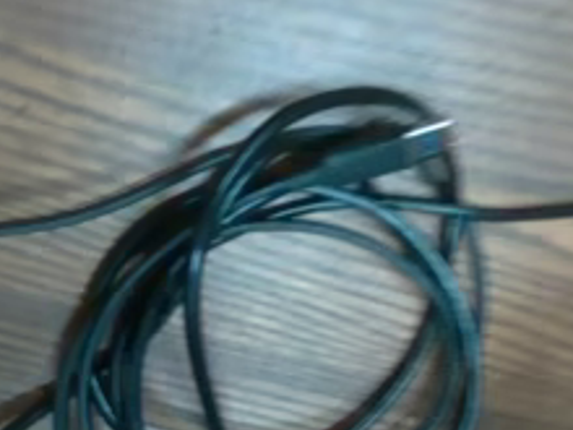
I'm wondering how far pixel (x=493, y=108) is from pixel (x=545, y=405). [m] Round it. ~0.11 m.
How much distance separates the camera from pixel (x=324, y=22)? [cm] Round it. ~26 cm.
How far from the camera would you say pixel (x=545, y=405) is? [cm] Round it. ~29 cm.
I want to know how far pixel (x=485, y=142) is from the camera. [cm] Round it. ~28 cm.
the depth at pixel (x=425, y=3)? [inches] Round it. ~11 in.
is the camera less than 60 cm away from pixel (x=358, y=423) Yes.
